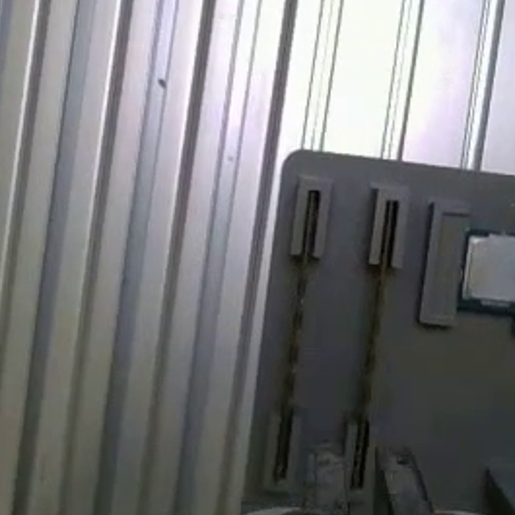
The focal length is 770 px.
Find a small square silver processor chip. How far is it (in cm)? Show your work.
Location: (500, 269)
Opposite edges: (494, 310), (504, 233)
Size in pixels = √((504 - 494)² + (310 - 233)²) = 78 px
Real size ≈ 3.7 cm
Depth = focal length × real size / size in pixels = 770 × 3.7 / 78 = 36.5 cm
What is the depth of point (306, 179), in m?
0.348
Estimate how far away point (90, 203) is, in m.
0.375
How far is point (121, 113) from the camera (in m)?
0.374
